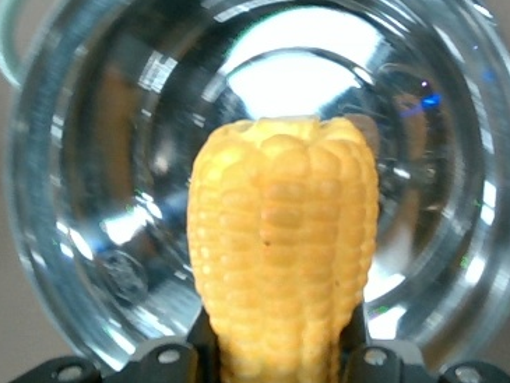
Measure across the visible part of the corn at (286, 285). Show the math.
Physical span ≈ 4.1 cm
Endpoints: (196, 285), (363, 285)
Span in pixels = 363 - 196 = 167 px
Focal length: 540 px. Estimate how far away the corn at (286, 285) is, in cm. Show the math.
Depth = focal length × physical span / span in pixels = 540 × 4.1 / 167 = 13.3 cm
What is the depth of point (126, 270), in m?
0.28
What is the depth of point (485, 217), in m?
0.23
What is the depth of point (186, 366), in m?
0.11
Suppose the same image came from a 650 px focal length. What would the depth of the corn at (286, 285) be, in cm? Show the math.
Depth = focal length × physical span / span in pixels = 650 × 4.1 / 167 = 16.0 cm
